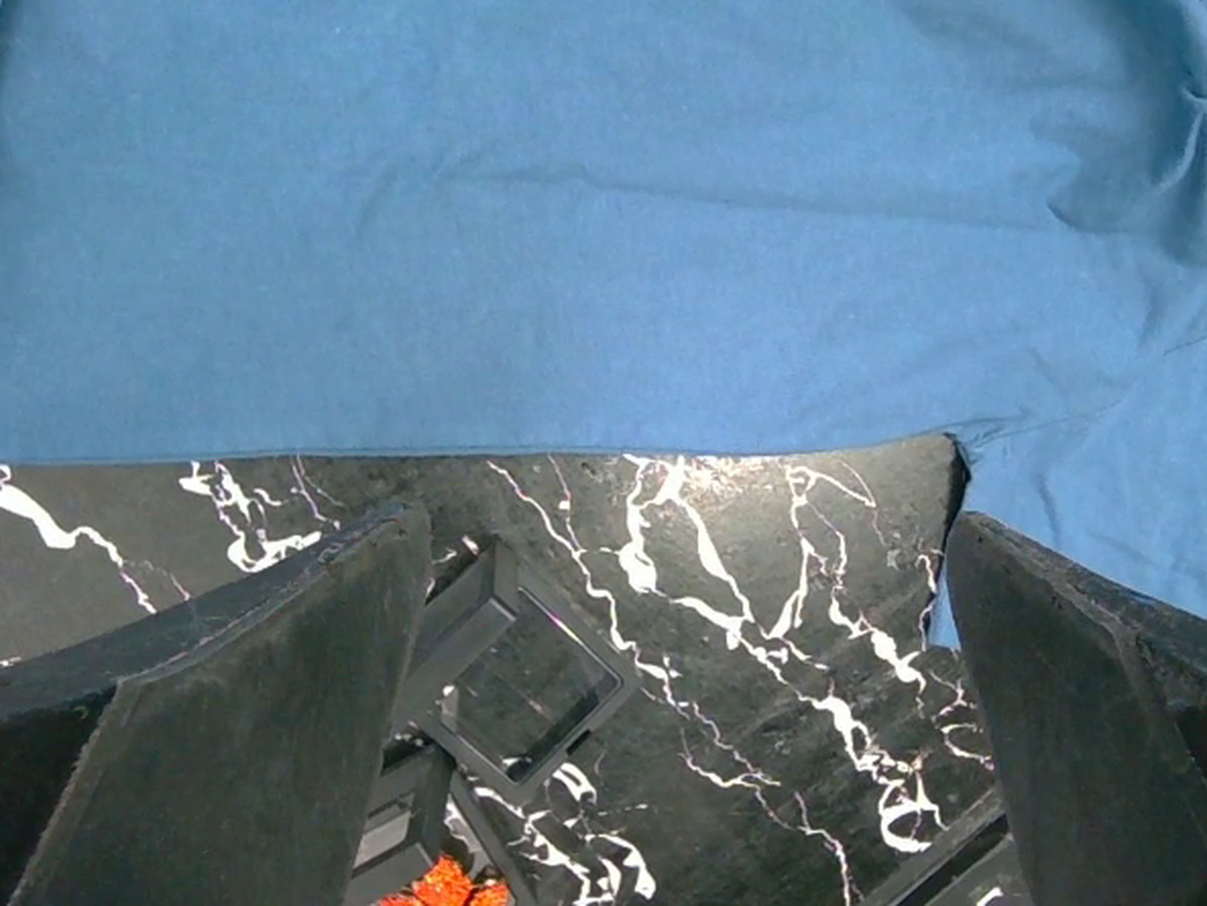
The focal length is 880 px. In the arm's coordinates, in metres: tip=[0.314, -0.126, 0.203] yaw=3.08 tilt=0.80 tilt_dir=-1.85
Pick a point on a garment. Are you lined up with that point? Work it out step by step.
Garment: pixel (446, 192)
Spot straight below the gripper: (581, 425)
Gap right in the picture ~ -0.046 m
Gap up in the picture ~ 0.082 m
Picture right, in the arm's axes = (cos(yaw), sin(yaw)) = (cos(3.08), sin(3.08)) = (-0.998, 0.062)
Picture up, in the arm's axes = (-sin(yaw), cos(yaw)) = (-0.062, -0.998)
Move = gap right * picture right + gap up * picture up = -0.046 * (-0.998, 0.062) + 0.082 * (-0.062, -0.998) = (0.041, -0.085) m
New position = tip + move = (0.314, -0.126) + (0.041, -0.085) = (0.355, -0.211) m
Length of the move = sqrt(0.041**2 + (-0.085)**2) = 0.094 m
Lined up (within 0.02 m)? 0.094 >= 0.02, so no
